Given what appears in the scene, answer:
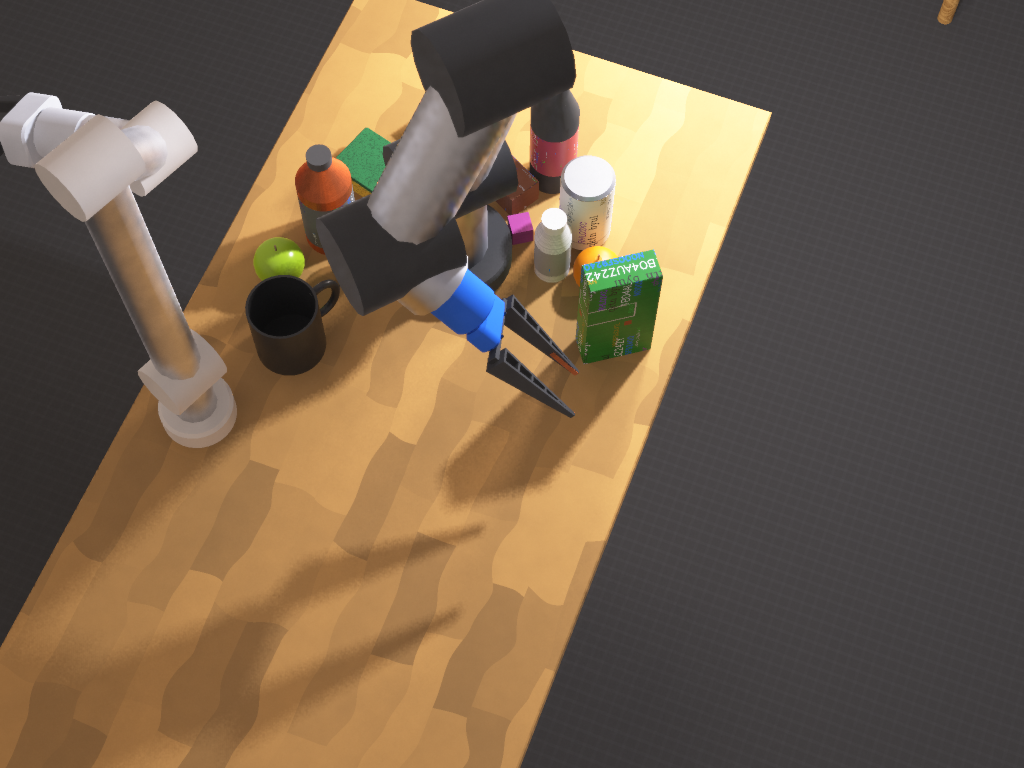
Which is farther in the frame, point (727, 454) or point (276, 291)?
point (727, 454)

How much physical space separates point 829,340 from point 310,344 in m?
1.198

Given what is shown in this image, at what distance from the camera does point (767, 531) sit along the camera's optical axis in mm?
2667

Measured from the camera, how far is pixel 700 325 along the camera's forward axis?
9.302 ft

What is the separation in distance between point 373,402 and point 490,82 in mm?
578

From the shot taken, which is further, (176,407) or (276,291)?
(276,291)

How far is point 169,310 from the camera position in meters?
1.692

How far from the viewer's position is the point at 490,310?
1.701 meters

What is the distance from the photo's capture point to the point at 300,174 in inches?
76.11

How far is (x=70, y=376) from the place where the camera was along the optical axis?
109.74 inches

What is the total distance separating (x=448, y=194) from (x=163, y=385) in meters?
0.431

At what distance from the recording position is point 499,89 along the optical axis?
4.865 ft

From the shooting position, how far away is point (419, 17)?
2.205 metres

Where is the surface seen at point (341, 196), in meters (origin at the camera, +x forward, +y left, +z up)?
(1.936, 0.203, 0.223)

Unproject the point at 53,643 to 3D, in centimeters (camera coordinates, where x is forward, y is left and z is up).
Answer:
(181.8, 51.3, -29.0)

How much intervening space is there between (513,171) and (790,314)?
44.37 inches

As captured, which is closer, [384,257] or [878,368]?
[384,257]
